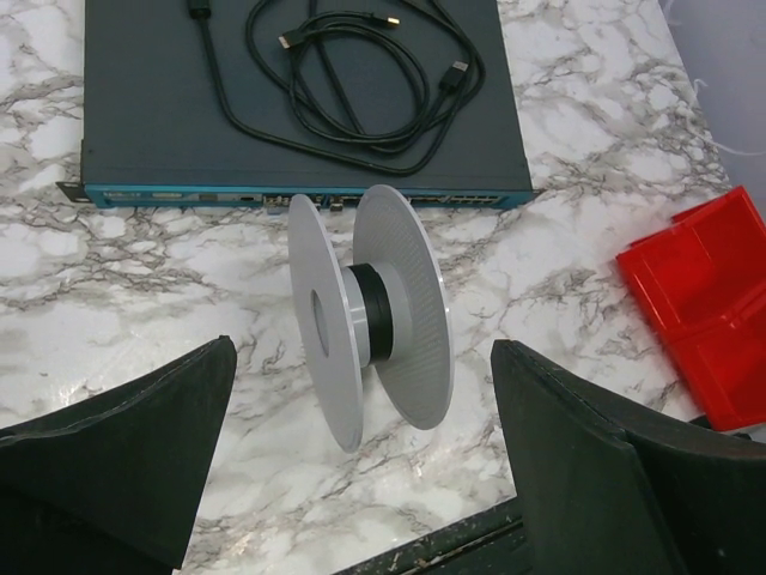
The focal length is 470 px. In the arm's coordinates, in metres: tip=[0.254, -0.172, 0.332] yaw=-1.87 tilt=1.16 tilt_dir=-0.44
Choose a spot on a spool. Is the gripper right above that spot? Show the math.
Spool: at (413, 330)
Going straight down, the gripper lands at: (278, 395)
Offset right in the image ≈ 0.082 m
Offset up in the image ≈ 0.042 m
Image right, in the arm's axes = (cos(yaw), sin(yaw)) = (cos(-1.87), sin(-1.87)) = (-0.295, -0.956)
Image up, in the arm's axes = (-sin(yaw), cos(yaw)) = (0.956, -0.295)
Move = offset right × image right + offset up × image up = 0.082 × (-0.295, -0.956) + 0.042 × (0.956, -0.295) = (0.016, -0.091) m
Target = tip + move = (0.254, -0.172) + (0.016, -0.091) = (0.270, -0.263) m
Distance to move = √(0.016² + (-0.091)²) = 0.092 m
Lined up (within 0.02 m)? 0.092 ≥ 0.02, so no
